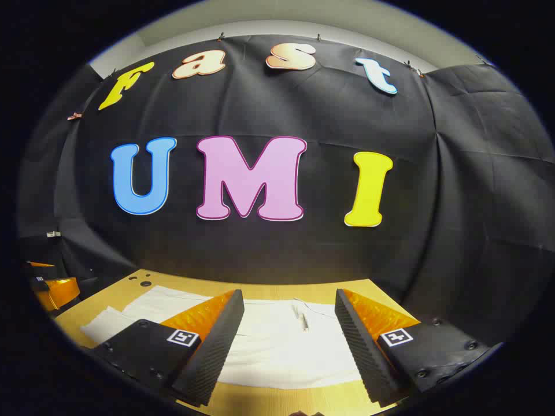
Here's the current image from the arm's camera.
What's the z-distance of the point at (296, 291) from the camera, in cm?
61.8 cm.
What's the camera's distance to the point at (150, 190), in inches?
20.9 in.
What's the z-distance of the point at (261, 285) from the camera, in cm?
65.2 cm.
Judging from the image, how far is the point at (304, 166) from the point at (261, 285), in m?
0.514 m.
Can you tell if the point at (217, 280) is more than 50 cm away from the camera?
Yes.
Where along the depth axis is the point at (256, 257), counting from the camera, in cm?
62.1 cm.
